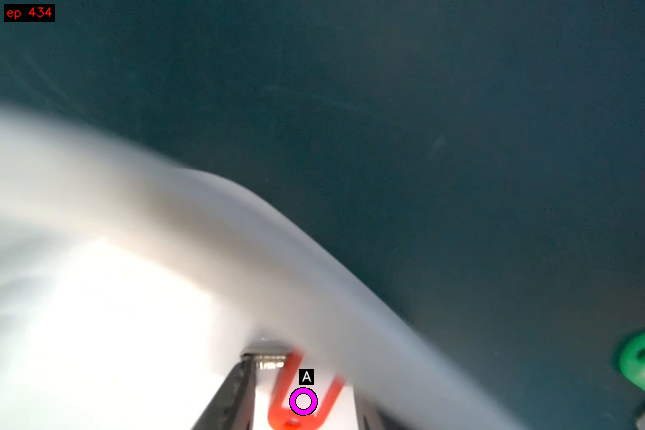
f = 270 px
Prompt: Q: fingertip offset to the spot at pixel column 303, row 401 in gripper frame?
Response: That's 0.2 cm to the right, 0.3 cm down and 0.3 cm back.

